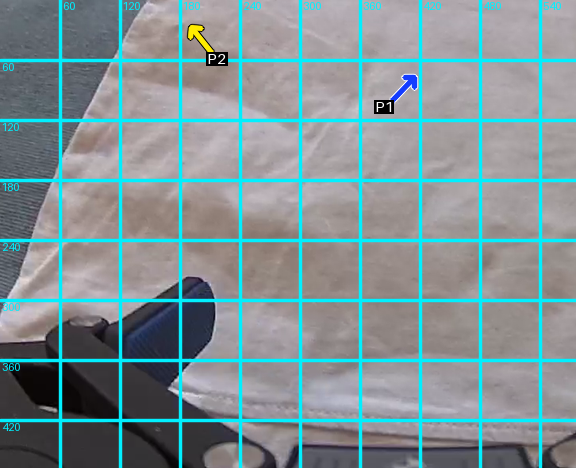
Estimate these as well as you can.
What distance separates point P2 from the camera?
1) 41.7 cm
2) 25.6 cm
2
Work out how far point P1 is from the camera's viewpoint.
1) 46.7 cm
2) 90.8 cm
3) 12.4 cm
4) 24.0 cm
4
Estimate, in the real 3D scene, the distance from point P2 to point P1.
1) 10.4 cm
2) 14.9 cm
1
